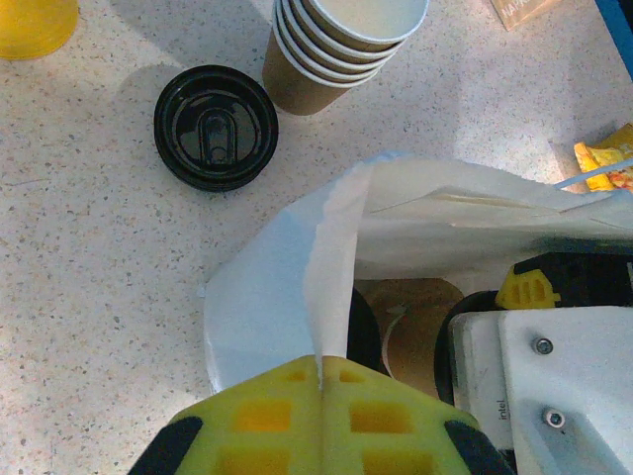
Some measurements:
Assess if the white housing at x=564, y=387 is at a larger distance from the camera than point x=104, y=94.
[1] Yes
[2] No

2

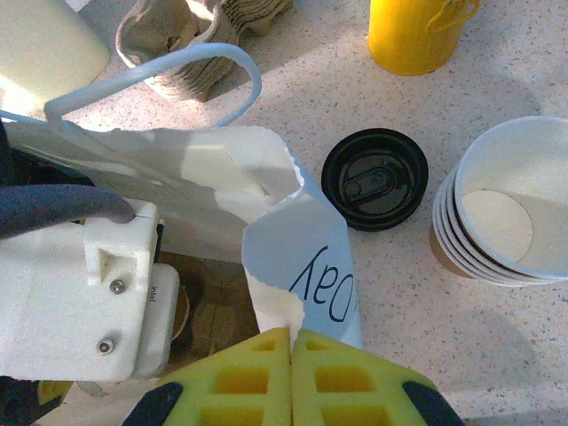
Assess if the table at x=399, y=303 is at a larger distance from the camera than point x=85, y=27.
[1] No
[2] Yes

1

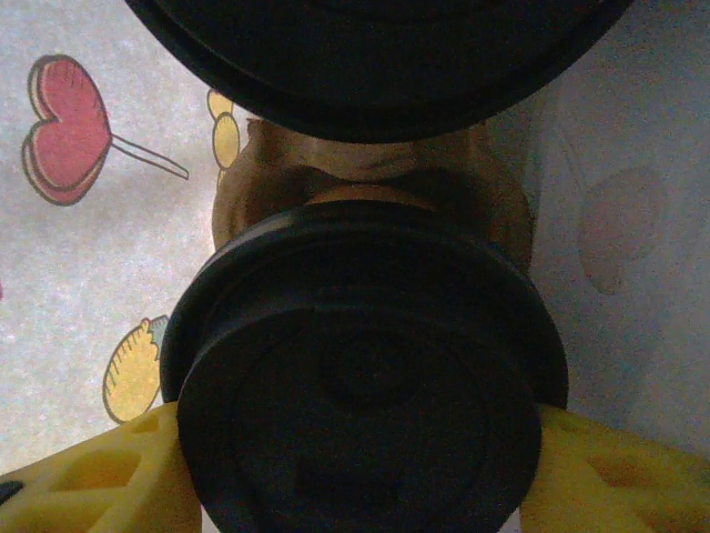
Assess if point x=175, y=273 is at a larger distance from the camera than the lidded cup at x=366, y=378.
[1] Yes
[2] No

1

